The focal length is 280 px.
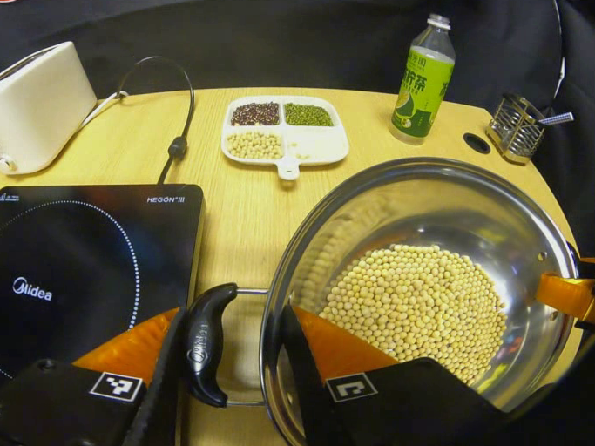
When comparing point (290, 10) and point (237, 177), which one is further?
point (290, 10)

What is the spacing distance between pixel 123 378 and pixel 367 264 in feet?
0.639

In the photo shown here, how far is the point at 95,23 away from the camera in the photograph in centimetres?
28.6

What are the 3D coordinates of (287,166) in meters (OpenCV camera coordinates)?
(-0.010, -0.068, 0.295)

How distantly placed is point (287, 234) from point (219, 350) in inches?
5.93

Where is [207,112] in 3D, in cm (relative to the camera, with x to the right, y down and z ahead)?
(-13.1, -18.8, 37.2)

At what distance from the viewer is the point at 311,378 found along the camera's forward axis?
8.8cm

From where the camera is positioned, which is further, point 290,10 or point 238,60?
point 238,60

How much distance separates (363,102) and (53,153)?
0.493 metres

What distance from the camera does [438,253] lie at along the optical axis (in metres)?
0.233

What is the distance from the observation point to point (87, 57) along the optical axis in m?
0.342

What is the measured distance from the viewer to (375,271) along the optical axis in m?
0.221

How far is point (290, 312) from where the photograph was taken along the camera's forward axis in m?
0.138

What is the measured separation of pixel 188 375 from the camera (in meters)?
0.108

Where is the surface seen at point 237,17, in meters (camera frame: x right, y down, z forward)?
(-0.086, -0.411, 0.359)

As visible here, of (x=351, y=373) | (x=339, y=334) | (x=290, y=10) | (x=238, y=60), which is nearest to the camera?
(x=351, y=373)

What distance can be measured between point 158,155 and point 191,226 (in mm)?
173

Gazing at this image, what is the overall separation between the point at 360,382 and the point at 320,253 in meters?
0.115

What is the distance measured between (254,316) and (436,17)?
393mm

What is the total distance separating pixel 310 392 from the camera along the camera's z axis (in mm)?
81

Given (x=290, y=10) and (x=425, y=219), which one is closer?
(x=425, y=219)

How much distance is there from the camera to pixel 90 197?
0.667 feet

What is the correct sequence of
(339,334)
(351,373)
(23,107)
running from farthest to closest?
(23,107) → (339,334) → (351,373)
